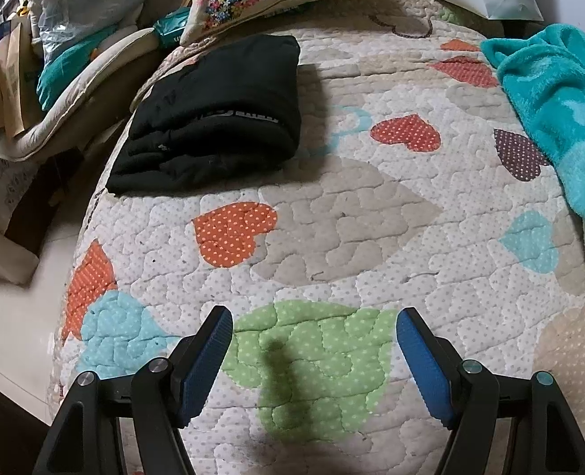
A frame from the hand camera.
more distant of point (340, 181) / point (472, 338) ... point (340, 181)
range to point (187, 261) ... 17.9 centimeters
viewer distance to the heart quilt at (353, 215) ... 18.2 centimeters
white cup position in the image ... not in view
